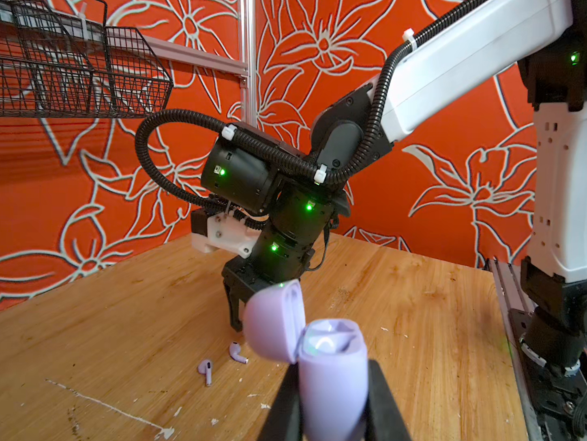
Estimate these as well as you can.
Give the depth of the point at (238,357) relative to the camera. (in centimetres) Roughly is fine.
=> Its depth is about 38 centimetres.
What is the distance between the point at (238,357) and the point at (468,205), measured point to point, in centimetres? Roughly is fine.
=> Somewhere around 60 centimetres.
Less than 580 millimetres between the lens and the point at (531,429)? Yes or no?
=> yes
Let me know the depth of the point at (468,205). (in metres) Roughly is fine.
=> 0.62 metres.
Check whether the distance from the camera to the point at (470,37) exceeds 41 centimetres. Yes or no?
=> no
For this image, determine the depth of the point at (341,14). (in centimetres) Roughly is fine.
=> The camera is 66 centimetres from the point at (341,14).
